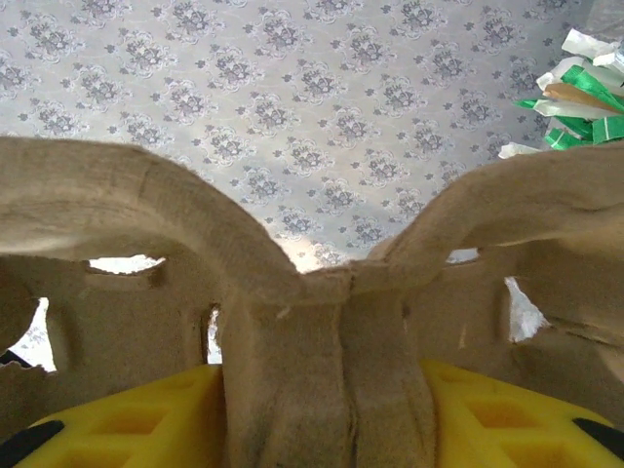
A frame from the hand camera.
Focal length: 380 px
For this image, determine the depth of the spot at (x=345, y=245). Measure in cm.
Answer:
69cm
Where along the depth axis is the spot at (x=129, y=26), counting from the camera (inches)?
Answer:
21in
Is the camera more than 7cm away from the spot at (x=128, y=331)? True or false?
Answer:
True
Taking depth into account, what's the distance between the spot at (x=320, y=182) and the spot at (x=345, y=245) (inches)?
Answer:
5in
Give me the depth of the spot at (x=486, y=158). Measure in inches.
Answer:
25in
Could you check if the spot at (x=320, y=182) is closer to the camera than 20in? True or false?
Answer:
False
